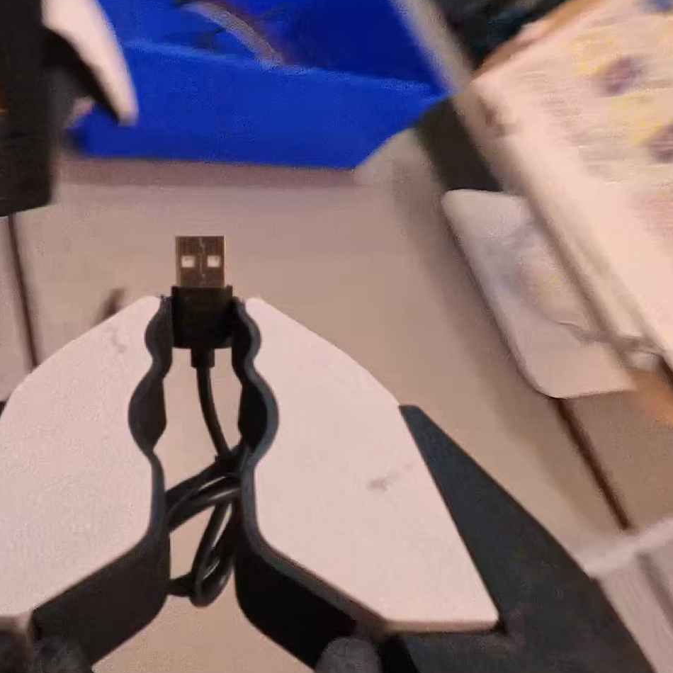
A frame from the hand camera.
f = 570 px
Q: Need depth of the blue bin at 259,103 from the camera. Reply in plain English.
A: From where the picture was taken, the blue bin at 259,103 is about 395 mm away.
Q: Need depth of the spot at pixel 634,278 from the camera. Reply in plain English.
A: From where the picture was taken, the spot at pixel 634,278 is about 462 mm away.
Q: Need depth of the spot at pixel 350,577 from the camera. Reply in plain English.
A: From where the picture was taken, the spot at pixel 350,577 is about 70 mm away.
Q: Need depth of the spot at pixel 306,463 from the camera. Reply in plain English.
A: From where the picture was taken, the spot at pixel 306,463 is about 84 mm away.
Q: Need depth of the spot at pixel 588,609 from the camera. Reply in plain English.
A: From where the picture was taken, the spot at pixel 588,609 is about 73 mm away.
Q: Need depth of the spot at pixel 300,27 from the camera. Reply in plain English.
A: From where the picture was taken, the spot at pixel 300,27 is about 587 mm away.
